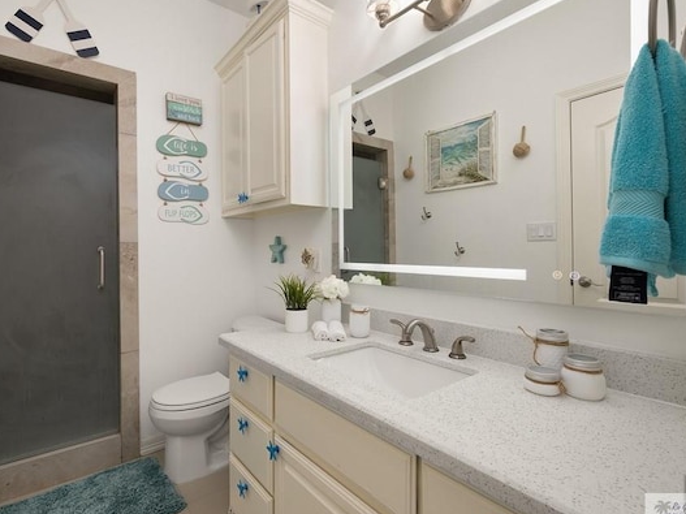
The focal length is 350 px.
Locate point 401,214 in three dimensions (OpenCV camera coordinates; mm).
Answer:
(244, -180, 1480)

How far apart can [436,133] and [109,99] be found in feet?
6.41

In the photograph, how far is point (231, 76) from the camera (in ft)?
6.63

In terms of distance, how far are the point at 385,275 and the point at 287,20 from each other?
1.26 metres

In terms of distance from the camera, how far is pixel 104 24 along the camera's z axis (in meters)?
1.88

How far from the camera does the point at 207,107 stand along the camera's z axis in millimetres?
2223

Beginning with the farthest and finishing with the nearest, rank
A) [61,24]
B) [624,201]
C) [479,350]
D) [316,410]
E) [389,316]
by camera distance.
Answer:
[61,24] > [389,316] > [479,350] > [316,410] > [624,201]

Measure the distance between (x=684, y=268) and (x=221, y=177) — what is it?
7.25 feet

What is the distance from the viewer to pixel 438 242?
1347mm

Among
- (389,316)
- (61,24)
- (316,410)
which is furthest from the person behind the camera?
(61,24)

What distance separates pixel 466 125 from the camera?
1.26m

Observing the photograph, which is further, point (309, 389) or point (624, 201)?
point (309, 389)

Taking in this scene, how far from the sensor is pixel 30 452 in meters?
1.75

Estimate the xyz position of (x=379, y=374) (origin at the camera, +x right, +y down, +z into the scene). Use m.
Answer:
(0.13, 0.44, 1.31)

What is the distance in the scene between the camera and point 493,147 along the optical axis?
3.89 ft

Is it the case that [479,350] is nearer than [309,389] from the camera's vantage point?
No

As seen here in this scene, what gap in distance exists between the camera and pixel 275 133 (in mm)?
1652

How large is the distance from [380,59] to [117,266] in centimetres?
181

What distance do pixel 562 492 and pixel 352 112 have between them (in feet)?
5.10

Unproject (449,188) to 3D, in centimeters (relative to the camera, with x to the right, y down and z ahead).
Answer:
(39, -26, 131)

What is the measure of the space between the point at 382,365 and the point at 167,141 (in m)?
1.80

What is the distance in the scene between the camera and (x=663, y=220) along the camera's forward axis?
63cm

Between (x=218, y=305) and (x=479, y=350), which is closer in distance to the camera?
(x=479, y=350)
